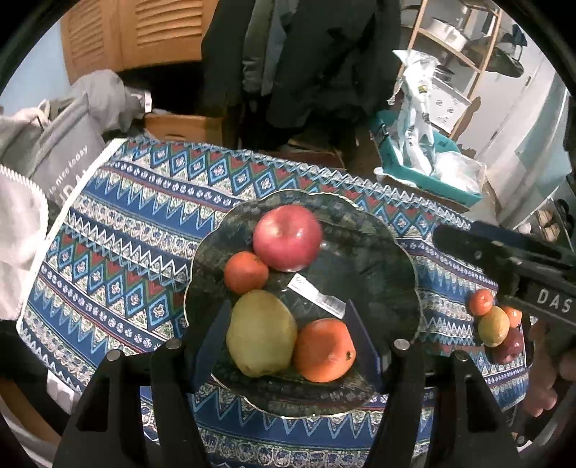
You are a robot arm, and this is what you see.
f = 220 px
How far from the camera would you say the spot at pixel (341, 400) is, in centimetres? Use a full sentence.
Relative to the camera, the spot at pixel (341, 400) sits at a depth of 18.6 centimetres.

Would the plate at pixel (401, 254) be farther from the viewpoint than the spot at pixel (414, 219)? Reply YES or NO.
NO.

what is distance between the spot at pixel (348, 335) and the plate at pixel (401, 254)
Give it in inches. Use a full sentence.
A straight line from the spot at pixel (348, 335) to the plate at pixel (401, 254) would be 4.6 inches long.

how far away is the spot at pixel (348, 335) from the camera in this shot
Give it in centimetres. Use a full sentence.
Along the camera's viewing axis, the spot at pixel (348, 335) is 18.2 centimetres out.

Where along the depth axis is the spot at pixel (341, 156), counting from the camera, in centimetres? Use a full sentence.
Measured from the camera, the spot at pixel (341, 156) is 68.8 centimetres away.

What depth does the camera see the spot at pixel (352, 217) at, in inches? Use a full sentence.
Looking through the camera, the spot at pixel (352, 217) is about 10.5 inches away.

